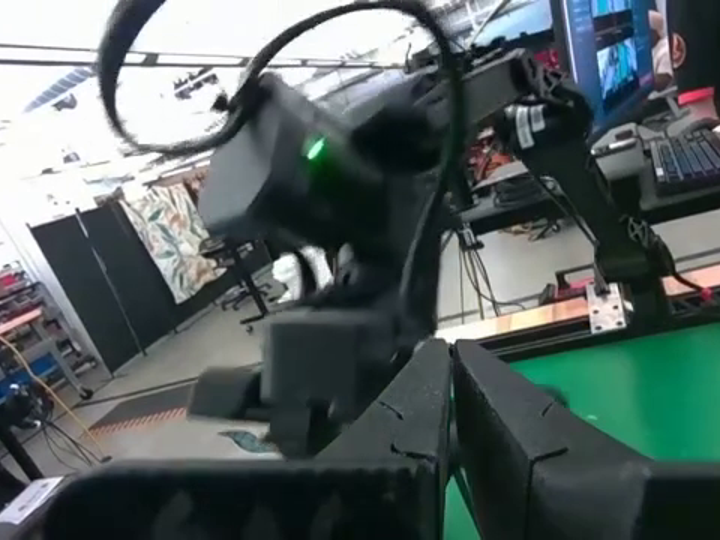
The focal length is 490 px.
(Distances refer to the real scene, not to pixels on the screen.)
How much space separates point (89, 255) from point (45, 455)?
2.236 m

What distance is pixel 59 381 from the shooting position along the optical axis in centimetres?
440.9

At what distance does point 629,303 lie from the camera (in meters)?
0.673

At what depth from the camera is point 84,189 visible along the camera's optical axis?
509.2 centimetres

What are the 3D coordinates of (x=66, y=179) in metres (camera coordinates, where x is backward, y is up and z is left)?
(-4.990, 0.881, 2.832)

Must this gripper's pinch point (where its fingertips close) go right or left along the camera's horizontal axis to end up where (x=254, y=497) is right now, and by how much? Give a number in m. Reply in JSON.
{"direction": "left", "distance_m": 0.028}

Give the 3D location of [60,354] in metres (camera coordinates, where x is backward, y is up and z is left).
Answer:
(-4.576, -0.761, 2.657)

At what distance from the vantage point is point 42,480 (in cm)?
304.2

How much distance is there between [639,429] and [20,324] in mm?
4848

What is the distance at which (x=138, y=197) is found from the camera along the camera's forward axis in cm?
540.3

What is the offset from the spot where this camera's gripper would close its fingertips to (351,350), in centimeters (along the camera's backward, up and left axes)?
(-7.6, -1.0, 2.3)

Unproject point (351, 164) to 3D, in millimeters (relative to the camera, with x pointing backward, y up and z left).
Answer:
(-221, 48, 3)

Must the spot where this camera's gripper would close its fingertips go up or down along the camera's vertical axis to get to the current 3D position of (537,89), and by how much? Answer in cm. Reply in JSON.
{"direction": "up", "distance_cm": 18.3}

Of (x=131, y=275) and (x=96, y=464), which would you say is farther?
(x=131, y=275)

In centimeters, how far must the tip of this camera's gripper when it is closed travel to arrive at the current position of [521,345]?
70.0

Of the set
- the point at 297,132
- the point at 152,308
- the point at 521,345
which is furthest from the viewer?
the point at 152,308

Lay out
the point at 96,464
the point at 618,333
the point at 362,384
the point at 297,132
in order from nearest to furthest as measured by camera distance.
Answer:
the point at 362,384
the point at 297,132
the point at 618,333
the point at 96,464

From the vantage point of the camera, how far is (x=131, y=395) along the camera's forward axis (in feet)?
14.195

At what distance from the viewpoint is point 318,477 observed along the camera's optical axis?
1.39 inches

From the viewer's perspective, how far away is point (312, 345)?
0.189 meters

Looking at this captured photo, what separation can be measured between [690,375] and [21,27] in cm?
377.4

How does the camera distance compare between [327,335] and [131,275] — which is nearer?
[327,335]

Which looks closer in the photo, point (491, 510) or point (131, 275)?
point (491, 510)

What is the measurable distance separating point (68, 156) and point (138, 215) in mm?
819

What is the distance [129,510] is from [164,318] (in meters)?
5.955

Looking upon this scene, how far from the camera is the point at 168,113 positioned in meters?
4.790

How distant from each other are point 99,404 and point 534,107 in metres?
4.831
